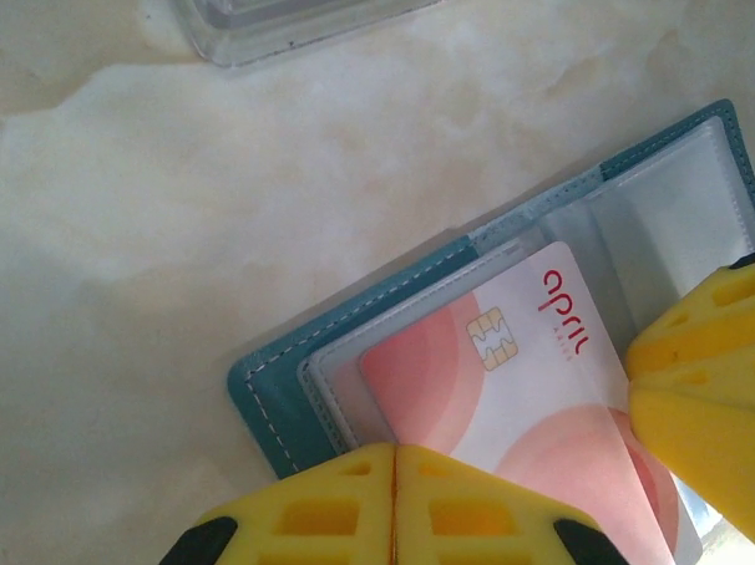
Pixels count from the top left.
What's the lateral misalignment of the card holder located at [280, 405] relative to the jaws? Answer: left by 0.021 m
